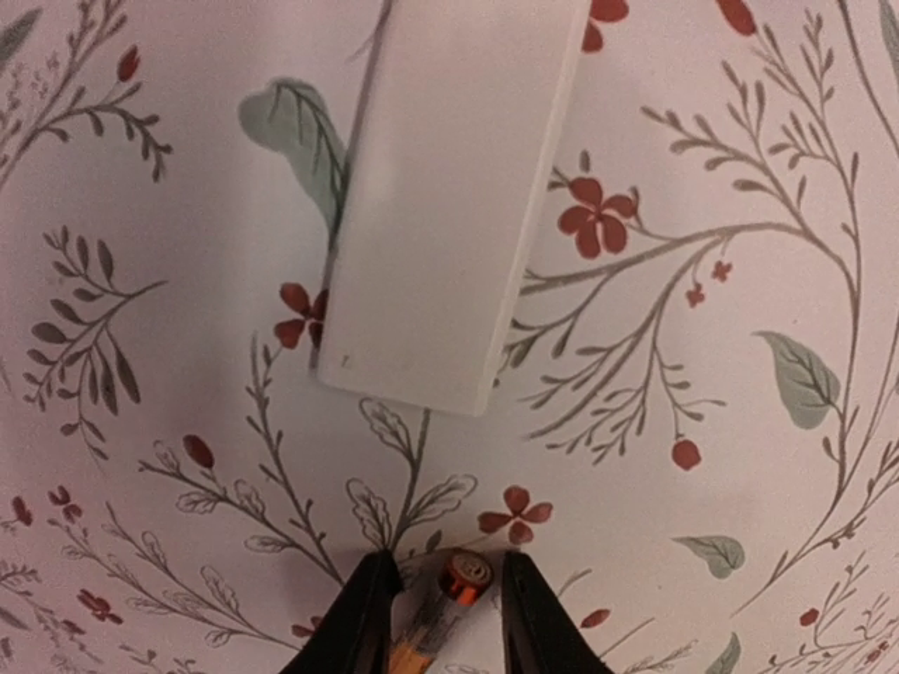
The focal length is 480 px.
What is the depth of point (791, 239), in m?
0.07
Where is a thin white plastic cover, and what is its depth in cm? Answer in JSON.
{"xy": [472, 77], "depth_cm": 6.5}
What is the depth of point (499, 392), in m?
0.08
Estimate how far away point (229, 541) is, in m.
0.09
